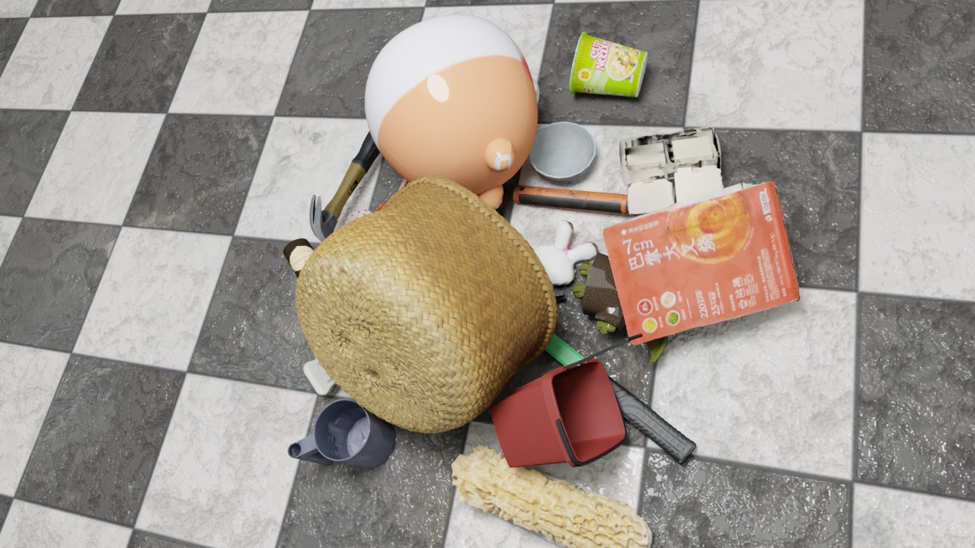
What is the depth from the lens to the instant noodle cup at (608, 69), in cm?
111.8
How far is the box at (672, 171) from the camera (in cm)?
101.6
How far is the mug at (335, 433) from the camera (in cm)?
99.1
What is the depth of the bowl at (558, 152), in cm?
110.4
